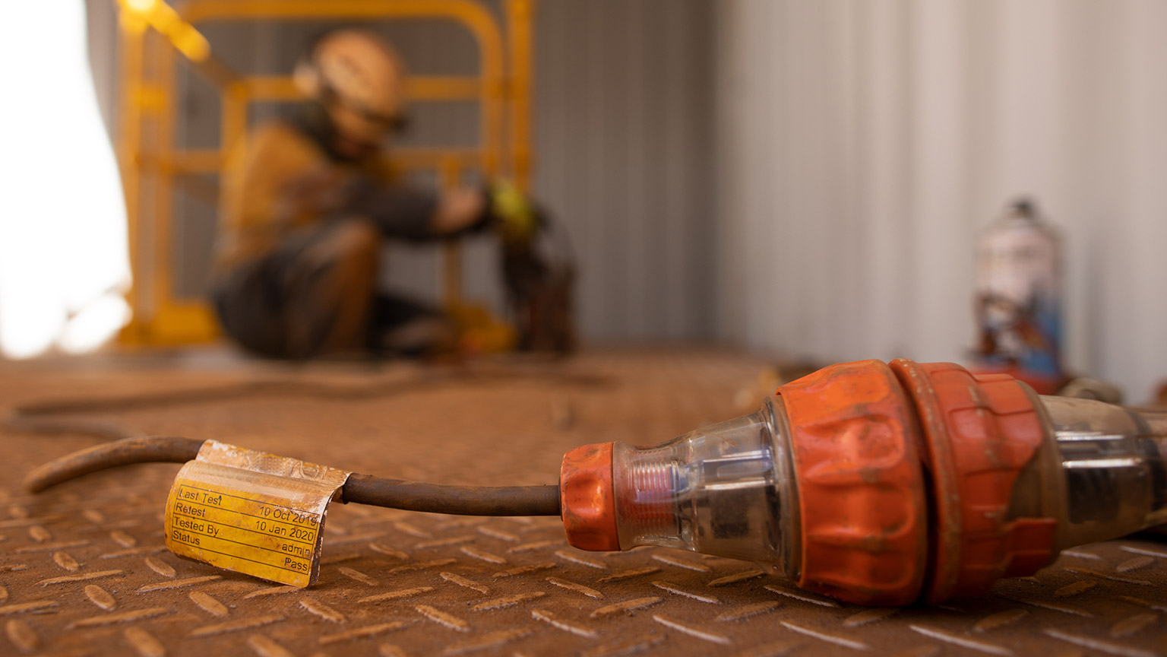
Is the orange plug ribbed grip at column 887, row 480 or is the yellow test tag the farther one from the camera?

The yellow test tag

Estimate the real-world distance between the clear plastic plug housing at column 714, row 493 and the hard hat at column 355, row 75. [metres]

1.637 m

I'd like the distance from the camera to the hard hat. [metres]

1.718 m

